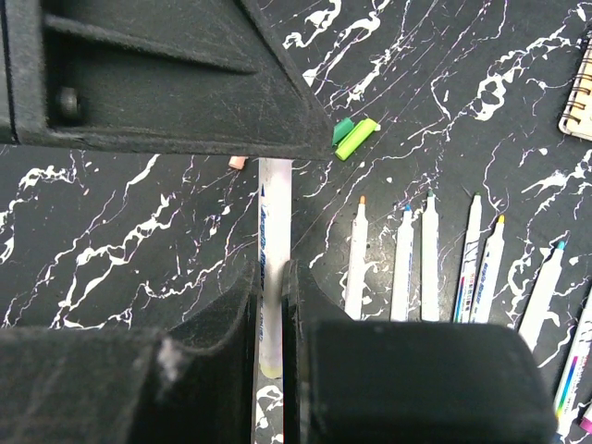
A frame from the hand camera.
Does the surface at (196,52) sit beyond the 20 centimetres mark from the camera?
no
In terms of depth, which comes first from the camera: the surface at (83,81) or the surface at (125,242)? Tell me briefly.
It's the surface at (83,81).
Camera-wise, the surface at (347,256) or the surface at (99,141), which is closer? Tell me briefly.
The nearer one is the surface at (99,141).
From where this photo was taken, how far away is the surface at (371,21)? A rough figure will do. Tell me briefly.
The depth is 33 centimetres.
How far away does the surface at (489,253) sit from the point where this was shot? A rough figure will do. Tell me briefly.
28 centimetres, roughly.
